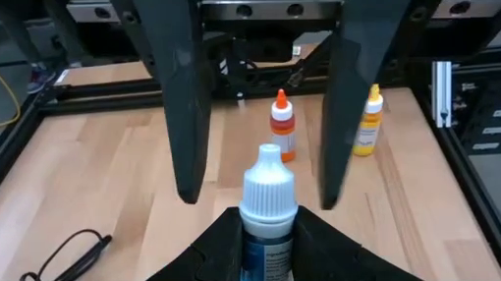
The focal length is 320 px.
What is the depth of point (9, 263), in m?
0.439
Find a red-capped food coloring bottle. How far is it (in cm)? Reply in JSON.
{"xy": [281, 119], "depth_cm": 42.9}
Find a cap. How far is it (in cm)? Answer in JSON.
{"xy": [268, 207], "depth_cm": 9.2}
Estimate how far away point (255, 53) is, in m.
0.150
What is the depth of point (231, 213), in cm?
9.9
